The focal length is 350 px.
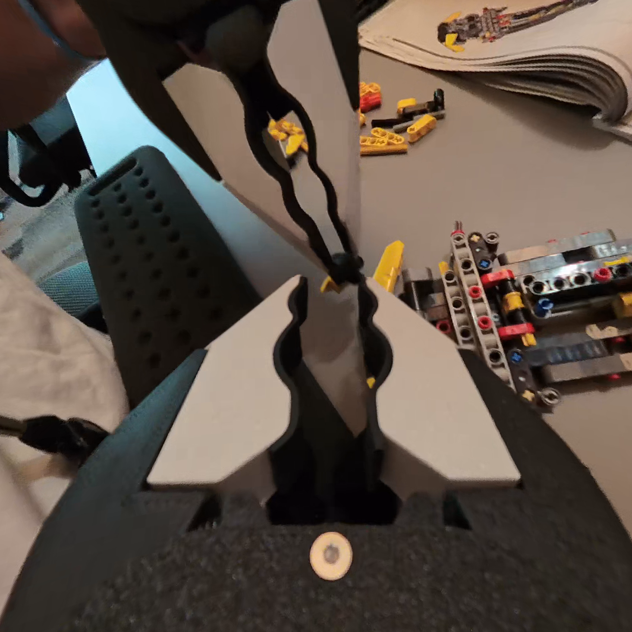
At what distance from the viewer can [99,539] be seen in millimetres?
57

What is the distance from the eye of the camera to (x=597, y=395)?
0.486 feet

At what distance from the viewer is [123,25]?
128 millimetres

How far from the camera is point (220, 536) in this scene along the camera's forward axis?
2.07 inches

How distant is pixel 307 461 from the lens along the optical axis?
0.529 ft

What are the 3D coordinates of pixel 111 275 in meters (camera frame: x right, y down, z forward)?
(-0.151, -0.030, 0.269)

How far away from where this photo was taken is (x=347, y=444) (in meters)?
0.162

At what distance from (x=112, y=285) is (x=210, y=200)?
0.105 m

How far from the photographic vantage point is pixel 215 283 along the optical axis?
0.760ft

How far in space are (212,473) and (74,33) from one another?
26.7 cm

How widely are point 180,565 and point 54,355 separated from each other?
18.4cm

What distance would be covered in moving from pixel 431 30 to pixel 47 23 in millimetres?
287

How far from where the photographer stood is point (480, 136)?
0.237m

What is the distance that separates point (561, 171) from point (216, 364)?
23.1 centimetres

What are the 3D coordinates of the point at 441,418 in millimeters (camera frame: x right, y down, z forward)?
(27, 22, 73)

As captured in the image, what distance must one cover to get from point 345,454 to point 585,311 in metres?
0.134

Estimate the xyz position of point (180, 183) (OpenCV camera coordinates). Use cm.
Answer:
(-11.5, -11.3, 30.6)

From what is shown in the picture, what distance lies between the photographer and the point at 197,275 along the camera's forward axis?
0.789ft
